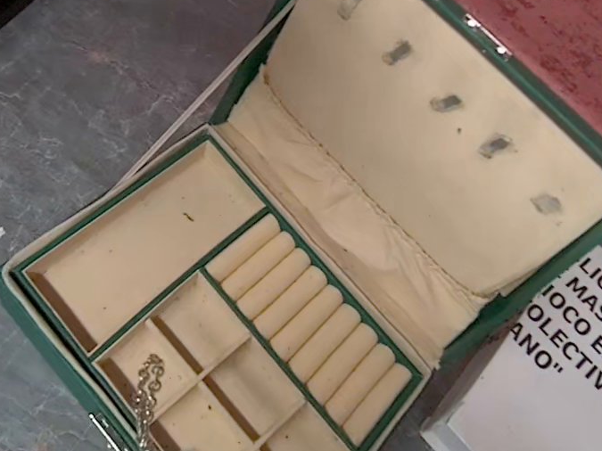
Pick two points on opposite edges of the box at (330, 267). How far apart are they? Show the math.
Actual size ~ 22.9 cm
Edge pixels: (186, 134), (439, 367)
Size in pixels = sqrt((439 - 186)**2 + (367 - 134)**2) = 344 px
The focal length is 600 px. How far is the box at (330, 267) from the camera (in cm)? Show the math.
Depth = focal length * actual size / size in pixels = 600 * 22.9 / 344 = 39.9 cm
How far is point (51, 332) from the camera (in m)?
0.339
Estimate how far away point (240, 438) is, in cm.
35.8
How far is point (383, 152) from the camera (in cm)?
39.9
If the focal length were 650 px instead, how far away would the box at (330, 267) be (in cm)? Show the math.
Depth = focal length * actual size / size in pixels = 650 * 22.9 / 344 = 43.3 cm
